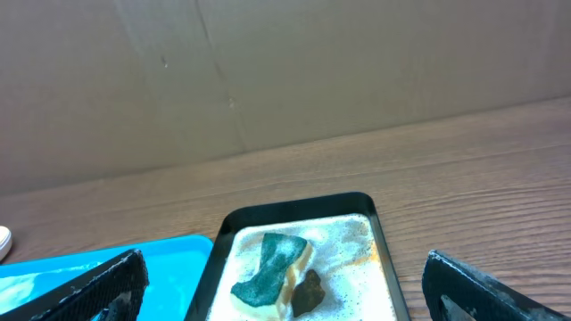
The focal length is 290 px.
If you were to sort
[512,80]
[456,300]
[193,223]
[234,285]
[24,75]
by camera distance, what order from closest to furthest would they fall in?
[456,300]
[234,285]
[193,223]
[512,80]
[24,75]

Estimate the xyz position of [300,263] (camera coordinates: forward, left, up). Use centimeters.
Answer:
(29.9, -1.8, -10.8)

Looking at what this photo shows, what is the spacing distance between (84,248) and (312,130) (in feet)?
1.523

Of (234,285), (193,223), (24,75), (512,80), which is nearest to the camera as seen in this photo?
(234,285)

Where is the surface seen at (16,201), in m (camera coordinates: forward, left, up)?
(0.727, 0.675, -0.108)

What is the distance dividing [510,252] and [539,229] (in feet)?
0.161

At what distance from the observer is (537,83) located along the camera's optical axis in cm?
53.7

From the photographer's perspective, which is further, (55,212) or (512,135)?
(55,212)

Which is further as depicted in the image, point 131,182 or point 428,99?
point 131,182

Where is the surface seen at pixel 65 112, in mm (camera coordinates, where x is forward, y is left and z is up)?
(651, 494, 106)

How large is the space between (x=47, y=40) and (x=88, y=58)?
82 mm

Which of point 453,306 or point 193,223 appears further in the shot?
point 193,223

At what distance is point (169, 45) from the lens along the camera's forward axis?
55.7 centimetres

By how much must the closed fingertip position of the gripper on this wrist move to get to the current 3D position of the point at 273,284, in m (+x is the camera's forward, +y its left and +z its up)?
(0.176, 0.009, -0.083)

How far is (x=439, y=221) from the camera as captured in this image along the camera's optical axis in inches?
13.27

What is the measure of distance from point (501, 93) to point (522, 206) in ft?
1.058

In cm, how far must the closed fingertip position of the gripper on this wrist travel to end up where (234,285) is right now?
21.4

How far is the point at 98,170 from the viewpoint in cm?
72.3

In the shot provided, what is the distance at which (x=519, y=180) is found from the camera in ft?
1.204

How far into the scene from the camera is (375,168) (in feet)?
1.557

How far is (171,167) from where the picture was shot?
690mm

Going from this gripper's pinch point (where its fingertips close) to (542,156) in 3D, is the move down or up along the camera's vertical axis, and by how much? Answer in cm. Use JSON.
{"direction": "up", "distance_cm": 3.9}

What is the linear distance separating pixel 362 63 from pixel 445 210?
1.038 ft

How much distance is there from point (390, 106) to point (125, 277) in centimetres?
58.0

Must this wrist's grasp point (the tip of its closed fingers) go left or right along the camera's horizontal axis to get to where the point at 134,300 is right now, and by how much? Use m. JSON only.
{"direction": "left", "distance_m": 0.046}

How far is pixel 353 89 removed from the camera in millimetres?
571

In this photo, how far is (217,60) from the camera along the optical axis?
56.5 centimetres
